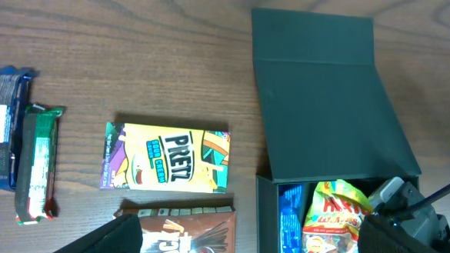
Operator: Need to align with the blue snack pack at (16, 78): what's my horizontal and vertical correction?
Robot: Shift it 26.4 cm left and 1.1 cm up.
